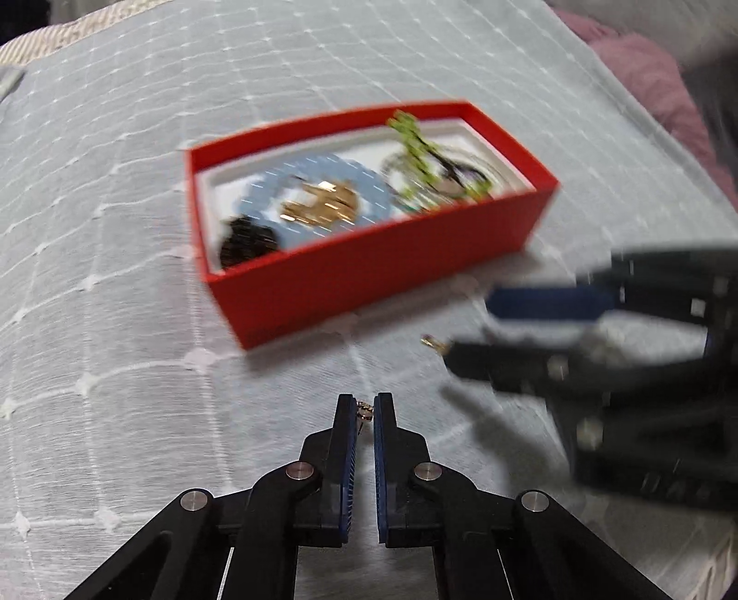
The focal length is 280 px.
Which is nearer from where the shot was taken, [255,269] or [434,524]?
[434,524]

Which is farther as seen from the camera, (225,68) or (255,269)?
(225,68)

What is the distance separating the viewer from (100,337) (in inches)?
5.70

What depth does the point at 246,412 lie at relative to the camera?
0.138 metres

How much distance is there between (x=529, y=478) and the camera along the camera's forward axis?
0.420ft

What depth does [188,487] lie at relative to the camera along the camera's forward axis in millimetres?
114

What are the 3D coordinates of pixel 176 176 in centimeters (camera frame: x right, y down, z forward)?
(-15.1, -10.4, 21.9)

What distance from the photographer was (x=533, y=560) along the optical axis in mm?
49

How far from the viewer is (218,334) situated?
6.17 inches

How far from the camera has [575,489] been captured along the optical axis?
123 mm

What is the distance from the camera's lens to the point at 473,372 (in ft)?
0.401

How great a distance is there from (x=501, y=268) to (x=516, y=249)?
2.1 cm

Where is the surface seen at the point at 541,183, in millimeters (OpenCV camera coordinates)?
(98, -72, 166)

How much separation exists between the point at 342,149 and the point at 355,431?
0.150 meters

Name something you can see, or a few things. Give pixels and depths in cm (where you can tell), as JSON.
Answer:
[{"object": "small gold earring", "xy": [365, 410]}, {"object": "pink pillow", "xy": [646, 78]}, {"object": "red jewelry box", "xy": [369, 273], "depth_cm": 14.9}]

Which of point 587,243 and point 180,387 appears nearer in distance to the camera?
point 180,387

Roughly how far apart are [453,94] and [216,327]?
0.365 metres

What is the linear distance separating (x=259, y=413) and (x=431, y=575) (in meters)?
0.102
